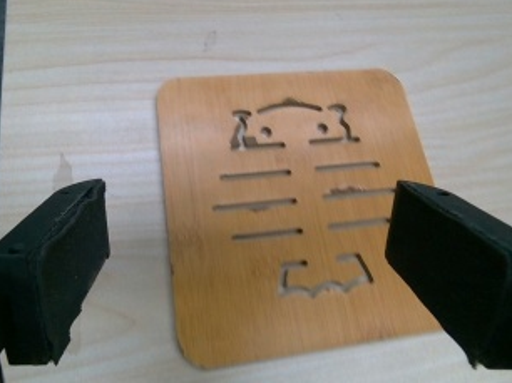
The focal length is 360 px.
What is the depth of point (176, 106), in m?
0.192
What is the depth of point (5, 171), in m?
0.172
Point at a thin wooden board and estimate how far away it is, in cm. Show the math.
Pixel: (290, 146)
Endpoints: (288, 74), (312, 349)
Size in pixels = √((312 − 288)² + (349 − 74)²) = 276 px
Actual size ≈ 14.3 cm
Distance from the camera = focal length × actual size / size in pixels = 360 × 14.3 / 276 = 18.7 cm
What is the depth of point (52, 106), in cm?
18.5
